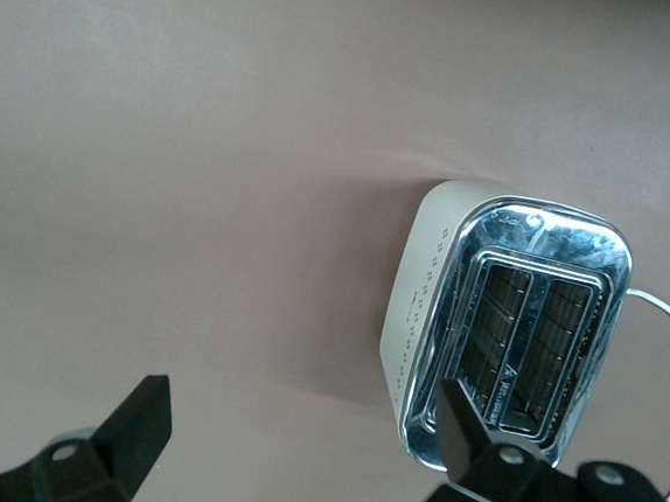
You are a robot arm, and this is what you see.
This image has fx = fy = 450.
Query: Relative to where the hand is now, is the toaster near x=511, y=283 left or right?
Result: right
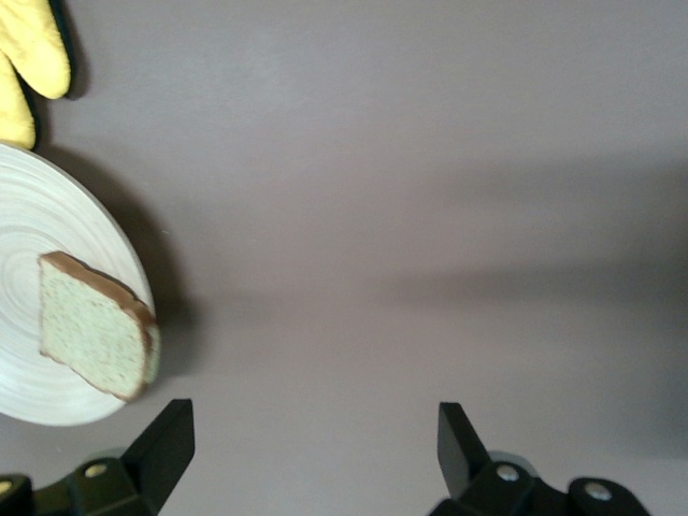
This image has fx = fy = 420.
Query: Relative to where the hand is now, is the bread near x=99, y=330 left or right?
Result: left
